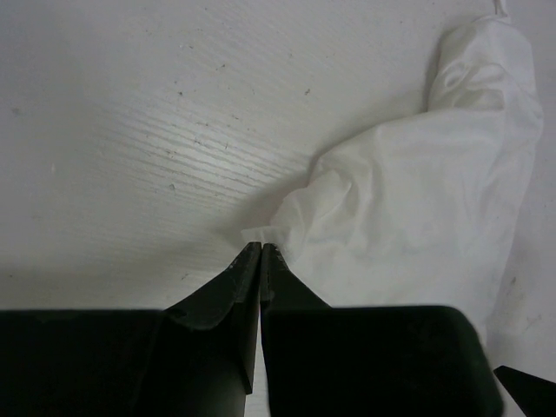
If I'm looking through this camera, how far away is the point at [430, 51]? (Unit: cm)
Approximately 26.5 cm.
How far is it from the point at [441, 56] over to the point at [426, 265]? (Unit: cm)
Approximately 16.9 cm.
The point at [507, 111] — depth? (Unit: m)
Approximately 0.299 m.
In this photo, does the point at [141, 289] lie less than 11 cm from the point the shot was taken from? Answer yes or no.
No.
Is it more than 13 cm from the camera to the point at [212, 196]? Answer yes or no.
Yes.
